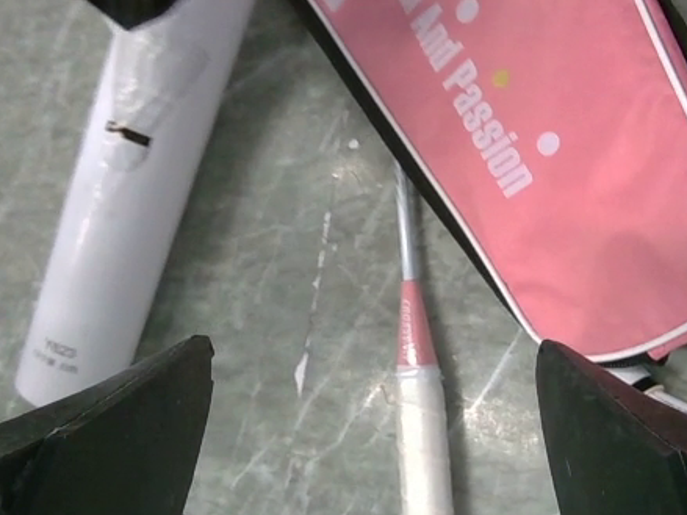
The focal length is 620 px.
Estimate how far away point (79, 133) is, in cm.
46.7
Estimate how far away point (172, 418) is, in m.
0.124
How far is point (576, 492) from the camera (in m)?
0.116
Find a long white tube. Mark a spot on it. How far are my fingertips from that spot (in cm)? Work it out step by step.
Where the fingertips would meet: at (371, 354), depth ≈ 14.9 cm
Long white tube: at (168, 69), depth ≈ 33.9 cm
Ahead = object depth - fingertip depth = 33.9 - 14.9 = 19.0 cm
Right of the fingertips ≈ -12.0 cm
Down from the fingertips ≈ -13.4 cm
Straight-line distance = √(ahead² + right² + down²) = √(19.0² + (-12.0)² + (-13.4)²) = 26.2 cm
